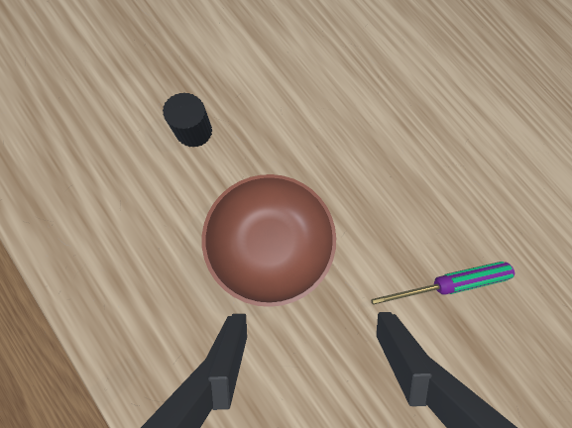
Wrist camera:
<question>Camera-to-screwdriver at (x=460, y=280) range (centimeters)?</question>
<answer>about 22 cm</answer>
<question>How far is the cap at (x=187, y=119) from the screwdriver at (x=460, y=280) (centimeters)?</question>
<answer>about 27 cm</answer>
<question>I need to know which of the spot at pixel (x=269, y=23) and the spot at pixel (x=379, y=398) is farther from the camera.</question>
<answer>the spot at pixel (x=269, y=23)</answer>
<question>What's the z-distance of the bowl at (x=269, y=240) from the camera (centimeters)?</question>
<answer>about 23 cm</answer>
